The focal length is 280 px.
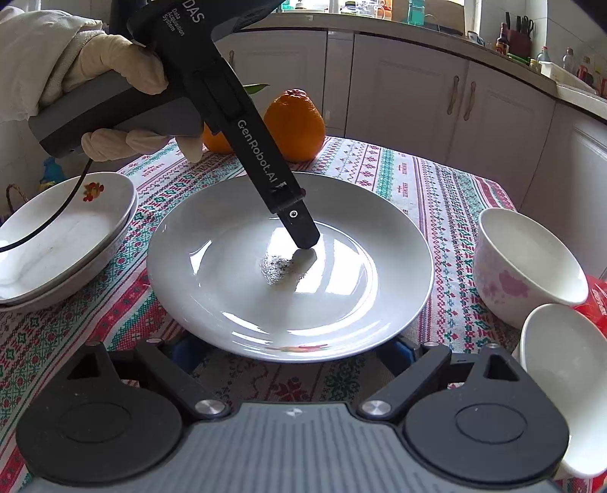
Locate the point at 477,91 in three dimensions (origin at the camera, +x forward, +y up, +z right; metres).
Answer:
(0.655, 0.556, 0.604)

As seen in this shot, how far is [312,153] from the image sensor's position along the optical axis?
13.15 inches

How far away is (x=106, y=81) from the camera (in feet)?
0.389

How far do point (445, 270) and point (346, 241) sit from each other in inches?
3.79

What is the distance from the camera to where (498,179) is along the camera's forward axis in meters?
0.817

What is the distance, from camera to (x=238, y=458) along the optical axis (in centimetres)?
4.2

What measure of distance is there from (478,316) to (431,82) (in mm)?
869

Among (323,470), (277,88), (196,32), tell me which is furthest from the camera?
(277,88)

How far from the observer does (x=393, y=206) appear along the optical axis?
0.595ft

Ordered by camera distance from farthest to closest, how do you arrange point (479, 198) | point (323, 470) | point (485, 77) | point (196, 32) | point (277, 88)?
1. point (277, 88)
2. point (485, 77)
3. point (479, 198)
4. point (196, 32)
5. point (323, 470)

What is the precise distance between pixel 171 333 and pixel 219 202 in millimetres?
92

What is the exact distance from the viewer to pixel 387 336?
0.110 meters

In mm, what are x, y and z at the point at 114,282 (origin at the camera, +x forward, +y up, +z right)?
(183, -17, -136)

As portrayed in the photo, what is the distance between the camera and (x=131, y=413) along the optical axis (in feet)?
0.159

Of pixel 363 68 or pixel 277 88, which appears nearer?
pixel 363 68

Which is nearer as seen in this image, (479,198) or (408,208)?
(408,208)

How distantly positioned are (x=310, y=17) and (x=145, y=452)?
39.82 inches

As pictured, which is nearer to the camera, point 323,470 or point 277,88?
point 323,470

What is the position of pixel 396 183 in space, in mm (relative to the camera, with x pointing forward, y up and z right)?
(324, 95, 126)

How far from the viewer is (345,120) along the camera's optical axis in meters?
0.885

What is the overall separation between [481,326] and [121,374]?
21.2 cm

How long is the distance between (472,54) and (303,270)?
932mm

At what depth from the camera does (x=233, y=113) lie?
0.406 ft
